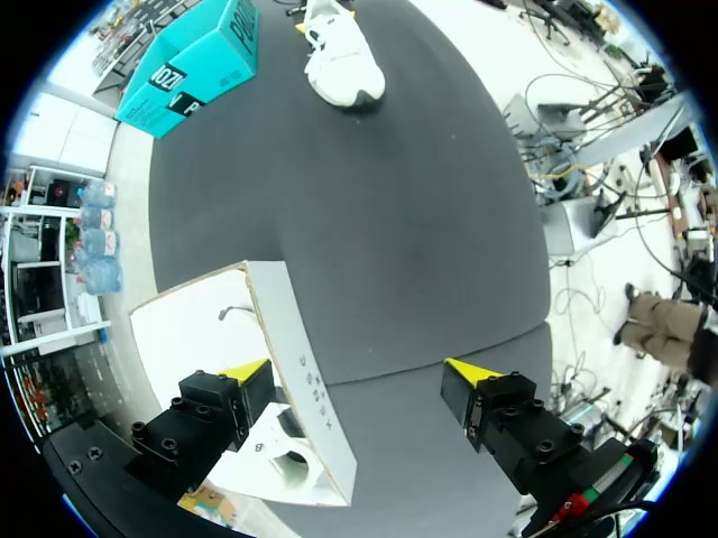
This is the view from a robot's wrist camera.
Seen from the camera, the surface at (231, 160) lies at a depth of 0.321 meters.
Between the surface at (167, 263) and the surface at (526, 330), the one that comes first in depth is the surface at (526, 330).
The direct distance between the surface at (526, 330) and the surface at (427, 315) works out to 0.170 meters.
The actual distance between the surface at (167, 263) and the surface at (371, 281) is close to 0.386 meters.
